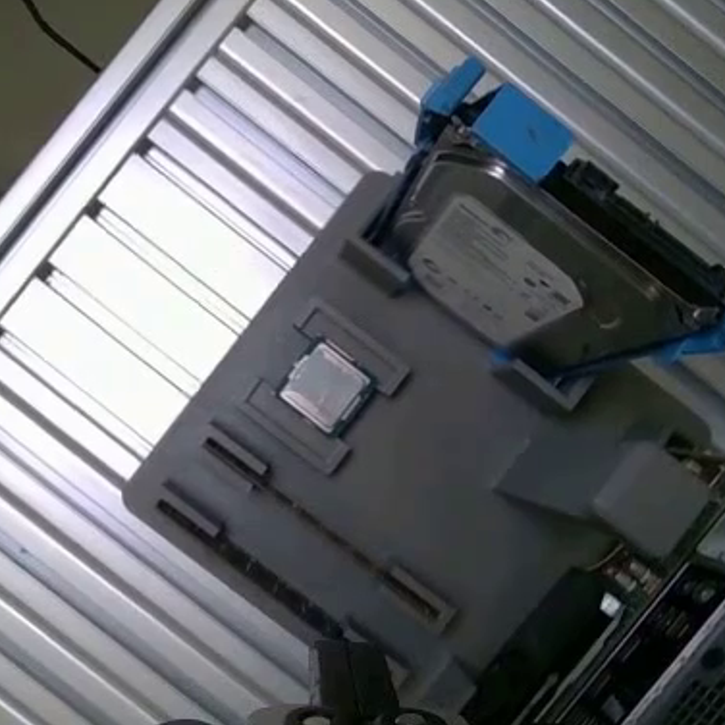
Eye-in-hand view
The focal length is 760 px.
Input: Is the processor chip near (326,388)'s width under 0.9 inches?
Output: nope
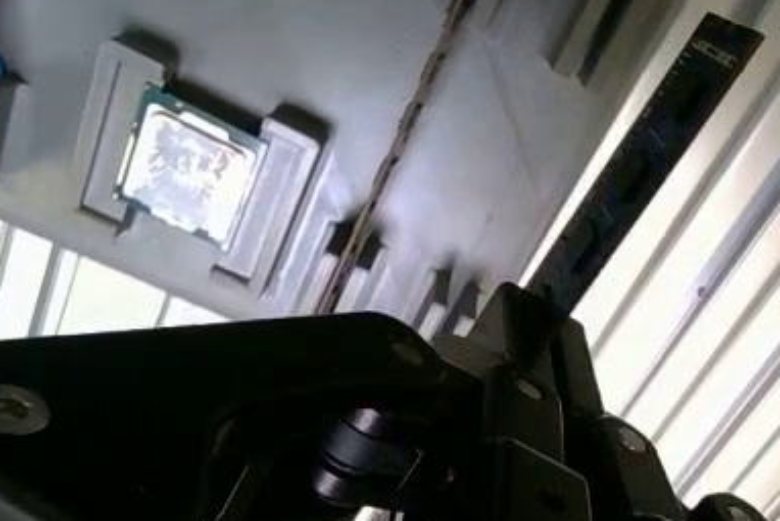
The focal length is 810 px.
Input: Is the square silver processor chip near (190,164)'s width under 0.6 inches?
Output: nope
